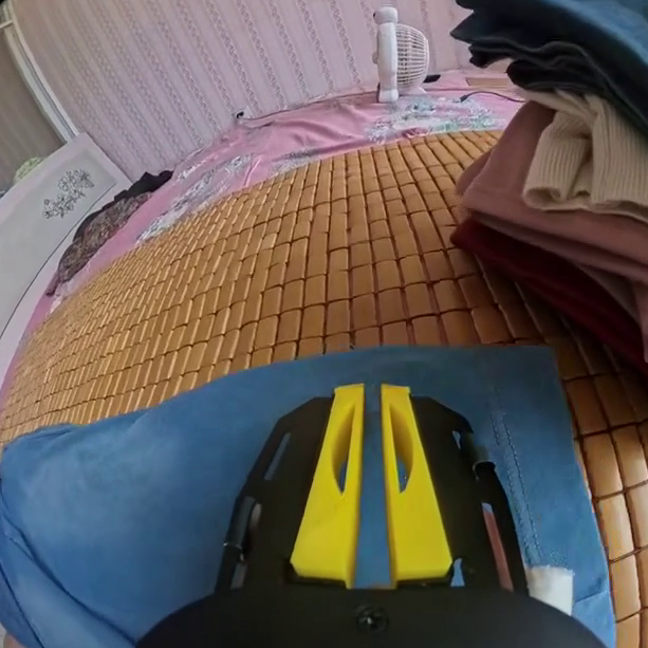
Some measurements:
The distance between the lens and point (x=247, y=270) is 35.6 centimeters.
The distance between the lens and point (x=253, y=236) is 40.9 centimeters.
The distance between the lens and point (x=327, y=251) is 32.4 centimeters.
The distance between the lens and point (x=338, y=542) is 5.4 centimeters.
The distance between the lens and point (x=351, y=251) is 30.5 centimeters.
